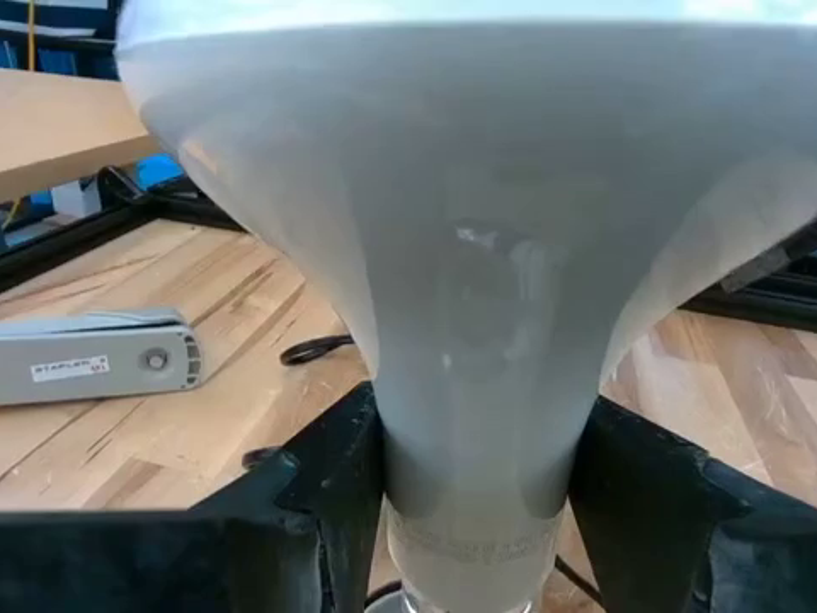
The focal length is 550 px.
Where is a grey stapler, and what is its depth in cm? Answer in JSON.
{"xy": [123, 351], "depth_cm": 29.7}
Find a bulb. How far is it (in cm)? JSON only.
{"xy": [509, 177], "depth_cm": 5.3}
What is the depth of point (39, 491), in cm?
23.2
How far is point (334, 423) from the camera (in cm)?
8.4
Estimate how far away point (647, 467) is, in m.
0.070
